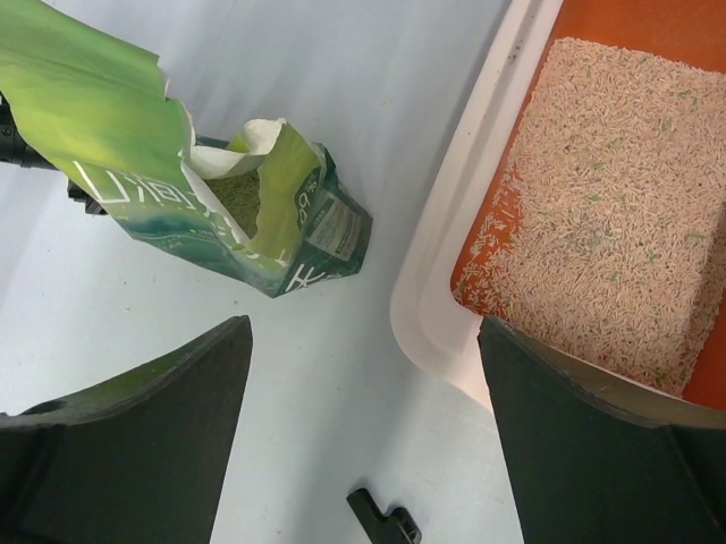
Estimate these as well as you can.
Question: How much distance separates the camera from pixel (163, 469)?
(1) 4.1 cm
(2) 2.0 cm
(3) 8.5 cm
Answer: (3)

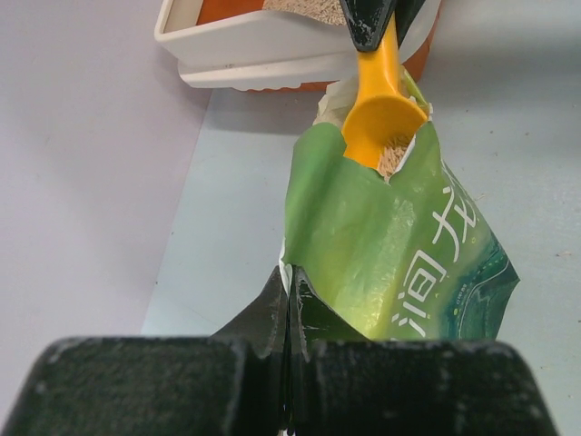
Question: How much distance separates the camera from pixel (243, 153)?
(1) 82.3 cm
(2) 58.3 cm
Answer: (2)

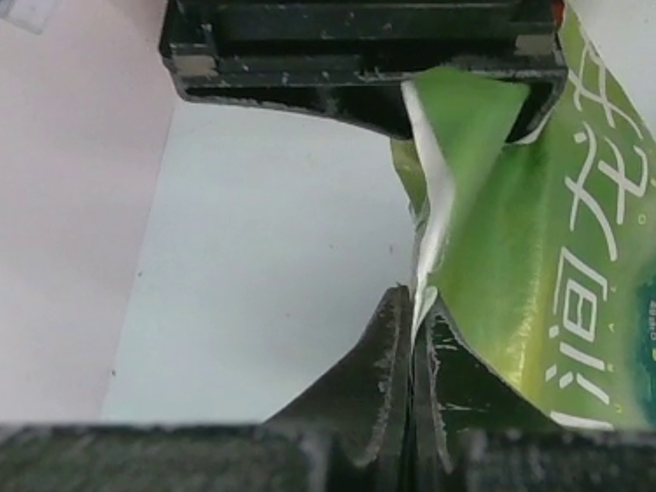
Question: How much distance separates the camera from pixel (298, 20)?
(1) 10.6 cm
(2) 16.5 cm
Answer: (2)

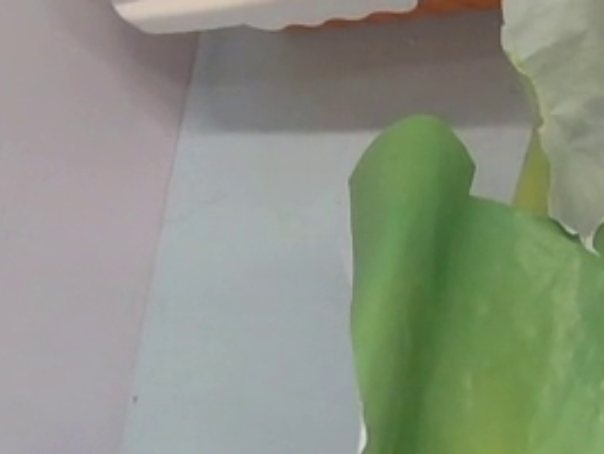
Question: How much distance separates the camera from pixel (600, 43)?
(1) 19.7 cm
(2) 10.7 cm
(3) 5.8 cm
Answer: (1)

